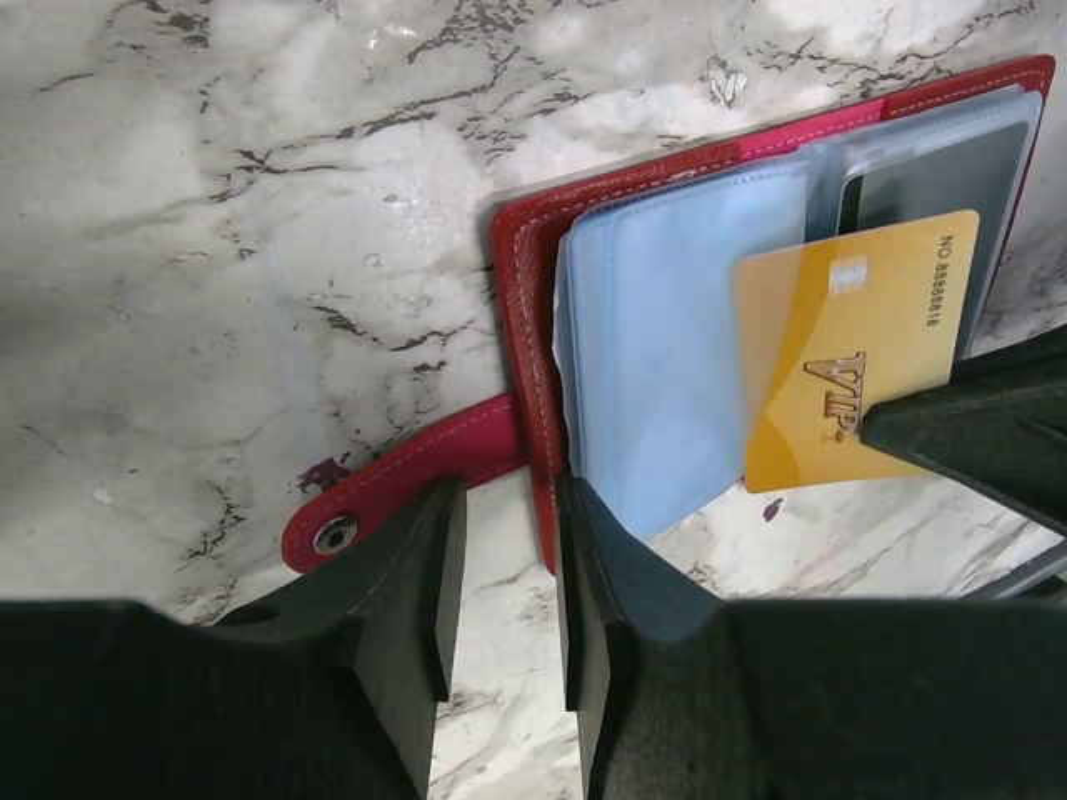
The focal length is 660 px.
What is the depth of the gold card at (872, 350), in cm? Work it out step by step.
True size ≈ 5.5 cm
Endpoints: (742, 357), (954, 346)
Size in the image = √((954 − 742)² + (357 − 346)²) = 212 px
Depth = focal length × true size ÷ size in the image = 660 × 5.5 ÷ 212 = 17.1 cm
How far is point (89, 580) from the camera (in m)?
0.124
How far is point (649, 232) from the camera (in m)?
0.128
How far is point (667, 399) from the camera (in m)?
0.154
